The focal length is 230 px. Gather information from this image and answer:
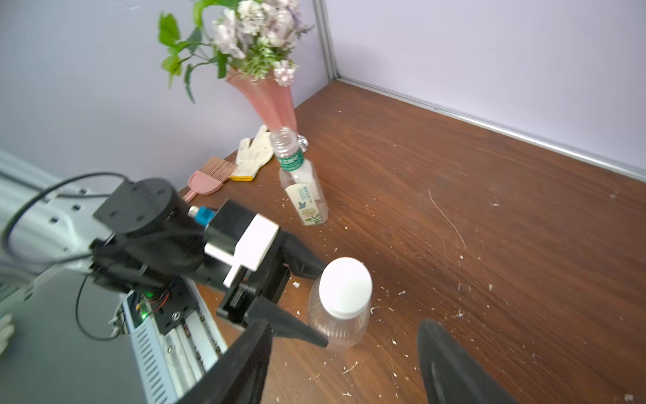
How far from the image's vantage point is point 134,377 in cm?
37.7

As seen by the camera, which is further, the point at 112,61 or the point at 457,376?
the point at 112,61

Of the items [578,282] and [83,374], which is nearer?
[578,282]

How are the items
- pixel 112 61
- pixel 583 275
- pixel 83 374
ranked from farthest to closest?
pixel 112 61, pixel 83 374, pixel 583 275

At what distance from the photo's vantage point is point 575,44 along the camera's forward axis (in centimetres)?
38.3

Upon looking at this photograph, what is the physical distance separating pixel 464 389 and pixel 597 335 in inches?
16.64

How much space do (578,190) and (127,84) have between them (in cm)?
95.3

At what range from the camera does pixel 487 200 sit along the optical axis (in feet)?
1.484

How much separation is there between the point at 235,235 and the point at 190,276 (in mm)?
133

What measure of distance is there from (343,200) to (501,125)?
0.416 m

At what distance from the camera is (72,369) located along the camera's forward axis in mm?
402

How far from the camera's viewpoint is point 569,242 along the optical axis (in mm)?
382

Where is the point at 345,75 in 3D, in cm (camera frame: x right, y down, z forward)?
(4.0, -42.8, 81.2)

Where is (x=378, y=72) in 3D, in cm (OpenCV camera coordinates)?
(13.7, -37.8, 69.8)

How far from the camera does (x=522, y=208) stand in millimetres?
431

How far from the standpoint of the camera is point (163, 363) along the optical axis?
382mm

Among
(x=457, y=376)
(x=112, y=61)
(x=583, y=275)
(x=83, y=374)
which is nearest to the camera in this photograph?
(x=457, y=376)

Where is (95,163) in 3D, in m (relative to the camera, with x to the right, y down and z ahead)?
(-0.546, -0.086, 0.516)

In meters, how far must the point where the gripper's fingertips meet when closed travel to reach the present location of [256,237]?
0.106

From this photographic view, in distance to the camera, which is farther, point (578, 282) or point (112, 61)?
point (112, 61)

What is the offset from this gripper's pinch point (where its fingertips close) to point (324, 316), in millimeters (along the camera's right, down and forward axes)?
(-8, 27, 73)

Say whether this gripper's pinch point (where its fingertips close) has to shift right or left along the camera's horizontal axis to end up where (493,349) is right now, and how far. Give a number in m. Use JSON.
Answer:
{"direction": "right", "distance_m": 0.223}

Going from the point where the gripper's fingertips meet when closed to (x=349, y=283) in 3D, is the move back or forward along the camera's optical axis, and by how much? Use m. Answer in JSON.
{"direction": "forward", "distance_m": 0.064}

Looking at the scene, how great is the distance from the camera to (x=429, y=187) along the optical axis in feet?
1.621

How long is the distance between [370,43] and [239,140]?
19.05 inches

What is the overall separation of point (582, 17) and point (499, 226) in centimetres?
33.7

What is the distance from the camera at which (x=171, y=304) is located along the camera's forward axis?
42.9cm
